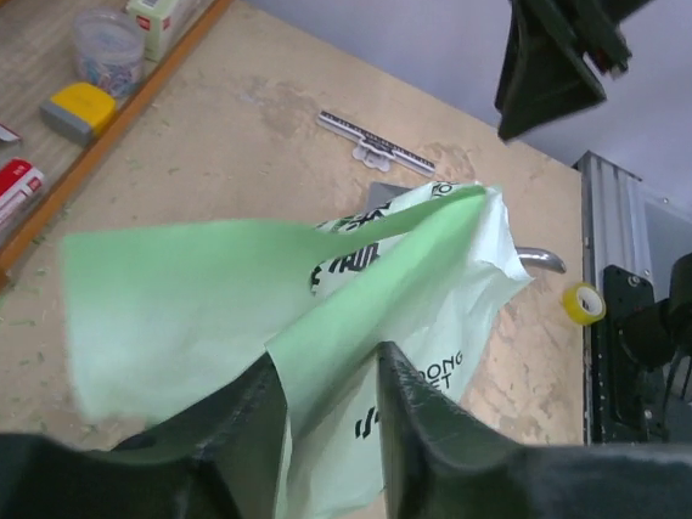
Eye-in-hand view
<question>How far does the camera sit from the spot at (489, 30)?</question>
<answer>Around 58.2 centimetres.</answer>
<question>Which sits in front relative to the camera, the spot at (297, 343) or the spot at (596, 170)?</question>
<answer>Pretty sure it's the spot at (297, 343).</answer>
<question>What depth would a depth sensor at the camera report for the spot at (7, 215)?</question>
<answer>Around 35.3 centimetres.</answer>
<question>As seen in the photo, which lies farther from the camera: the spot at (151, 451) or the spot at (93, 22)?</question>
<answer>That would be the spot at (93, 22).</answer>
